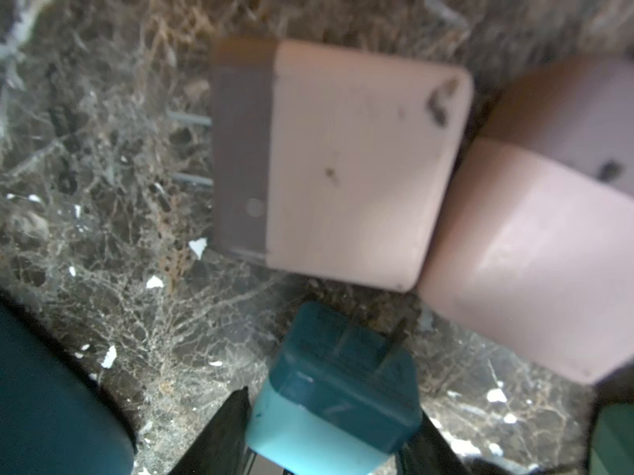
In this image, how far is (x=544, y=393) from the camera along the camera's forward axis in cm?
8.2

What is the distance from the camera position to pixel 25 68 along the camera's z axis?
0.084 m

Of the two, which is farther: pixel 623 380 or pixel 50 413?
pixel 50 413

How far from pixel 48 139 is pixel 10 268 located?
2.84 inches

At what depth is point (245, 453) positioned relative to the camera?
0.085 m

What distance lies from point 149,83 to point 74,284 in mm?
91

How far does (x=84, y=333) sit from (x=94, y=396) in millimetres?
33

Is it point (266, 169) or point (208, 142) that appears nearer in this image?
point (266, 169)

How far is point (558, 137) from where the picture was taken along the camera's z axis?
3.8 centimetres

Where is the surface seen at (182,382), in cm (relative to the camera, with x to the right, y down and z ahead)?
(-6.2, 6.3, 12.3)

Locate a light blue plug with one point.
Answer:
(337, 369)

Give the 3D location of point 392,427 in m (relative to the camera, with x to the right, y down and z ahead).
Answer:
(0.019, 0.045, 0.067)

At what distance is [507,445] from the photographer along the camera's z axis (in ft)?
0.304

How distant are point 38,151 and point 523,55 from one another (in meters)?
0.146

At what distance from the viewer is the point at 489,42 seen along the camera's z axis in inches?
2.23

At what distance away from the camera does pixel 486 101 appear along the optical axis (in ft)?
0.198

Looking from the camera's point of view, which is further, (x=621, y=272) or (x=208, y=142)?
(x=208, y=142)

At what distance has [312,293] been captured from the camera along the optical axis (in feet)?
0.293
